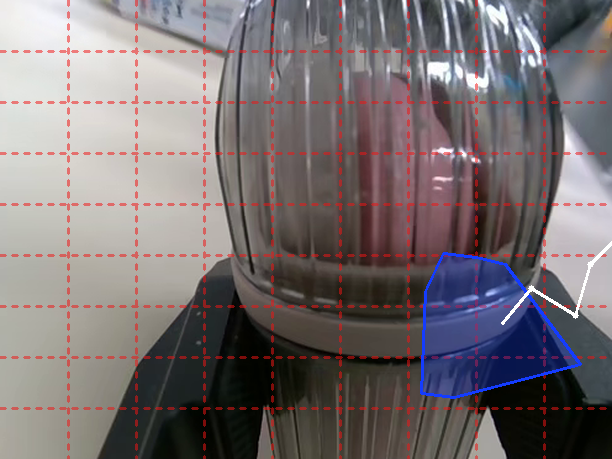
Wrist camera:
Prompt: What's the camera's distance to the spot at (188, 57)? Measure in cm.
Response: ~33.1cm

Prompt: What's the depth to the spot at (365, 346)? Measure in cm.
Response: ~6.0cm

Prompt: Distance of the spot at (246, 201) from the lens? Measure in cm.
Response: ~6.2cm

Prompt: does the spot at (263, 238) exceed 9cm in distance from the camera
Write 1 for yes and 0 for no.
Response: 0

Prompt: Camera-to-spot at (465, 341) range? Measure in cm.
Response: ~6.1cm

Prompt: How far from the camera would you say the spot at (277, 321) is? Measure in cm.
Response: ~6.4cm

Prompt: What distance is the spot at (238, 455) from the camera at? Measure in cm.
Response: ~6.6cm

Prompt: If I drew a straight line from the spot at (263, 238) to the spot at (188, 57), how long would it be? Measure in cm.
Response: ~30.4cm

